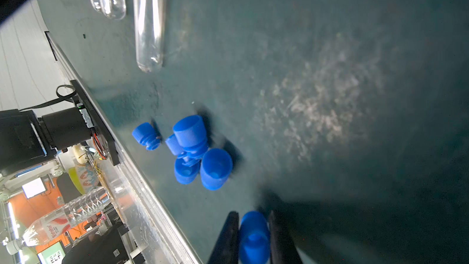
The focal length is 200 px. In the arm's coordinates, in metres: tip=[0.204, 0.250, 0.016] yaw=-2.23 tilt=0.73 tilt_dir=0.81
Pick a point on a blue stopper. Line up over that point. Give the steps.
Blue stopper: pixel (254, 241)
Spot straight below the gripper: (252, 223)
Gap right in the picture ~ 0.009 m
Gap up in the picture ~ 0.005 m, ignoring height (the point only appears below the landing spot because of the viewpoint)
Picture right, in the arm's axes = (cos(yaw), sin(yaw)) = (cos(-2.23), sin(-2.23)) = (-0.612, -0.790)
Picture up, in the arm's axes = (-sin(yaw), cos(yaw)) = (0.790, -0.612)
Move = gap right * picture right + gap up * picture up = 0.009 * (-0.612, -0.790) + 0.005 * (0.790, -0.612) = (-0.002, -0.010) m
New position = tip + move = (0.204, 0.250) + (-0.002, -0.010) = (0.202, 0.240) m
Distance to move = sqrt((-0.002)**2 + (-0.010)**2) = 0.010 m
Lined up before the move (within 0.02 m)? 0.010 < 0.02, so yes
